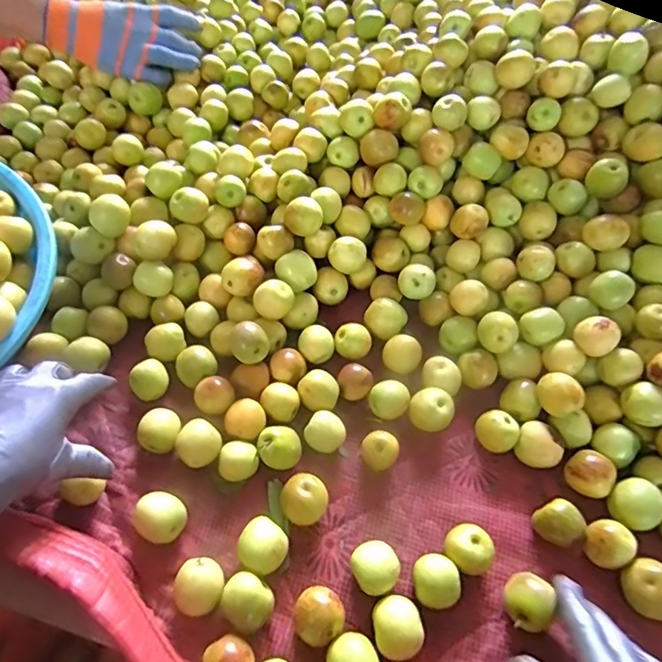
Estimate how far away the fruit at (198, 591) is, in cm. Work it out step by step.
Edge pixels: (198, 557), (198, 617)
Real size ≈ 4.1 cm
Size in pixels = 617 - 557 = 60 px
Focal length ≈ 510 px
Distance = focal length * real size / size in pixels = 510 * 4.1 / 60 = 34.9 cm
